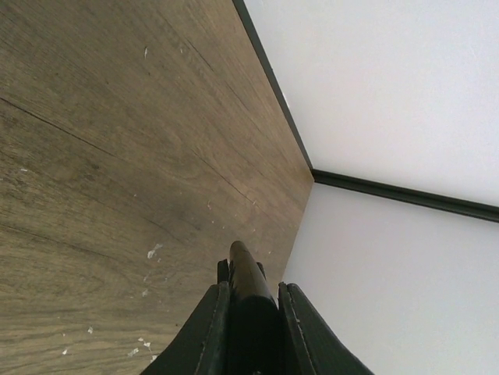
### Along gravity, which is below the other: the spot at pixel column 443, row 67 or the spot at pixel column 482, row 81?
spot at pixel column 443, row 67

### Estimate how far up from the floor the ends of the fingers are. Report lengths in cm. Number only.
18

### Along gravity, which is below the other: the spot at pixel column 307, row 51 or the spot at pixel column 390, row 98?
spot at pixel column 307, row 51

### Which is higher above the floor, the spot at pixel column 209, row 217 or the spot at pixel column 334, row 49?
spot at pixel column 334, row 49

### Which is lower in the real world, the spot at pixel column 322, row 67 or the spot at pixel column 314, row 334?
spot at pixel column 322, row 67

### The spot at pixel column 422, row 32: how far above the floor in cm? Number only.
20

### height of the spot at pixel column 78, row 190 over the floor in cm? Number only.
0

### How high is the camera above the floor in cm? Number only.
21

